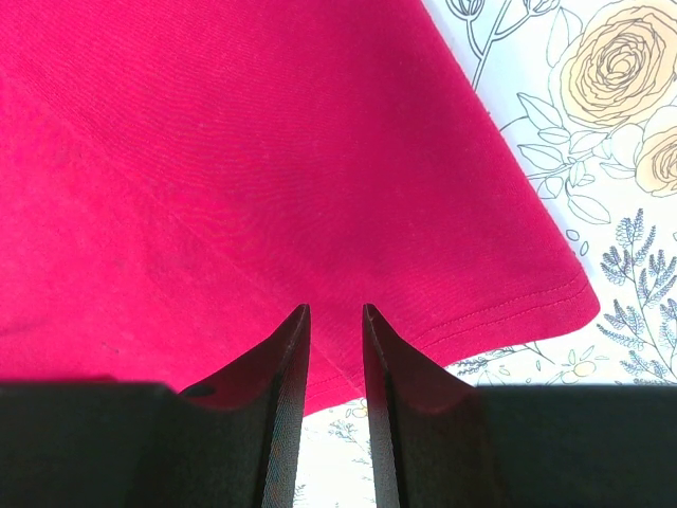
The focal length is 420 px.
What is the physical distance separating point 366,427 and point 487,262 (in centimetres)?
12.2

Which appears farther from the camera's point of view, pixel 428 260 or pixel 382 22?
pixel 428 260

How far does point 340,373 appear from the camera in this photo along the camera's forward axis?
0.20 metres

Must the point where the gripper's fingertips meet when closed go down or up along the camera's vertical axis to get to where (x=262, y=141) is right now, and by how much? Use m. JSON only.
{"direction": "up", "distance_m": 0.060}

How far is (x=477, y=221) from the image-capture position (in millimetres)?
152

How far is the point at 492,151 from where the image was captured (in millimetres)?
140

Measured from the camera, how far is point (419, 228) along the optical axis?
0.515 ft

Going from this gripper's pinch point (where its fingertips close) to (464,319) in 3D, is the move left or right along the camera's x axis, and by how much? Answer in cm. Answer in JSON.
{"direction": "right", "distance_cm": 5.5}

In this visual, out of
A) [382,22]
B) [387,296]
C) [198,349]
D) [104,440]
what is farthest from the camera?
[198,349]

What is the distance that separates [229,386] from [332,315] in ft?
0.36

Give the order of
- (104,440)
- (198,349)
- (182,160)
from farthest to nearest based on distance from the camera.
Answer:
(198,349), (182,160), (104,440)

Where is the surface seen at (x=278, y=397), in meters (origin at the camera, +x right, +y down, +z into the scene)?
(-0.011, 0.025, 0.076)

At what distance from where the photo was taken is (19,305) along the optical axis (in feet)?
0.63

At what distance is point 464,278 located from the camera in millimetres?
167

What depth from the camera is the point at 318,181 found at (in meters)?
0.15

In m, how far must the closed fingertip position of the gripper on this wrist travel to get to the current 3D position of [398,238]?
0.04

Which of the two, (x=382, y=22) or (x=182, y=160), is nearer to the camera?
(x=382, y=22)

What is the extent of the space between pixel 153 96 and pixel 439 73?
0.09 meters

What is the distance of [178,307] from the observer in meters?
0.19

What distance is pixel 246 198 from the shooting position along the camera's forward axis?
156mm

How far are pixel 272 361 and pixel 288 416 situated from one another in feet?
0.04

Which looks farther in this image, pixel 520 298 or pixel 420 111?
pixel 520 298

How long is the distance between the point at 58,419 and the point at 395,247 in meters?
0.14

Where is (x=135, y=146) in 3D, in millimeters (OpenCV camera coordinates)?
(-72, -40, 147)

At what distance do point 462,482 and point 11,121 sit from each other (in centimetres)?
17.8

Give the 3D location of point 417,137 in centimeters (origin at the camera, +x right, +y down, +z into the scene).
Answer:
(2.6, -4.1, 14.0)

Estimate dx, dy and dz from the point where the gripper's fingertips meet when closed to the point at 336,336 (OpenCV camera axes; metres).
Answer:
(0.000, 0.016, 0.043)
